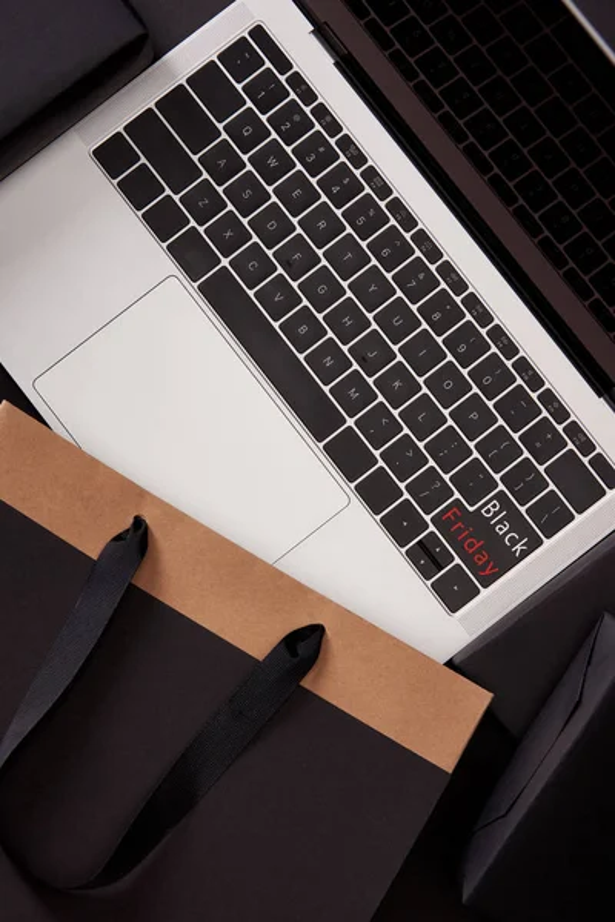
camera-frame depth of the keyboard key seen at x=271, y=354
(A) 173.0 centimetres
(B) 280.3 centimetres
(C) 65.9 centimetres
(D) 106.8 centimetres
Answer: (C)
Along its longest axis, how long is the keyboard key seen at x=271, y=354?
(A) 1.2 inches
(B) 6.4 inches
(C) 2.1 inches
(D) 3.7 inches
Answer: (D)
